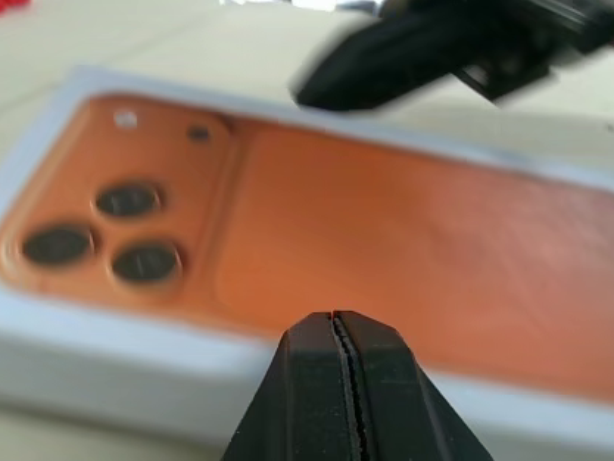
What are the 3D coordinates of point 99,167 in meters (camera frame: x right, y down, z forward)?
(-0.052, -0.016, 0.146)

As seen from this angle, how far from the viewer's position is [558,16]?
192 millimetres

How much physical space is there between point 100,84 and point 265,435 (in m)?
0.142

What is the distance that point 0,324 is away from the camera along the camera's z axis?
0.360 feet

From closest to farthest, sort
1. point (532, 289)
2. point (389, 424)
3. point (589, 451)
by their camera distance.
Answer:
point (389, 424) → point (589, 451) → point (532, 289)

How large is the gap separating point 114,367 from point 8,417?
1.55 inches

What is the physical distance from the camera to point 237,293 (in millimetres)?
123

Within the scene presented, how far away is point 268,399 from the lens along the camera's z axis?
0.227ft

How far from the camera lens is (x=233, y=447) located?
0.065 metres

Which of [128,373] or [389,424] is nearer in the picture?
[389,424]

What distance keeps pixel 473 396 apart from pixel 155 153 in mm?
98

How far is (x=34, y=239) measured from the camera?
0.126 m

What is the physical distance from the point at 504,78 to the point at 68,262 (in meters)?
0.169

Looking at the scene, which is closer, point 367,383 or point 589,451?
point 367,383

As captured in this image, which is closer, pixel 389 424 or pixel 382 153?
pixel 389 424

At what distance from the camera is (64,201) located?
135 millimetres

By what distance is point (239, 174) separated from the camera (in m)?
0.153

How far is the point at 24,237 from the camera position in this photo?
126 millimetres

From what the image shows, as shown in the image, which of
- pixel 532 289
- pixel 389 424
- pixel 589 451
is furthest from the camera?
pixel 532 289

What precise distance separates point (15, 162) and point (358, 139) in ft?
0.306

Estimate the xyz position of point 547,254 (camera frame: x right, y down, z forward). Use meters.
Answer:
(0.059, 0.006, 0.147)

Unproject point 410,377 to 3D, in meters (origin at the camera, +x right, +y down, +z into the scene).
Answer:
(0.013, 0.018, 0.071)
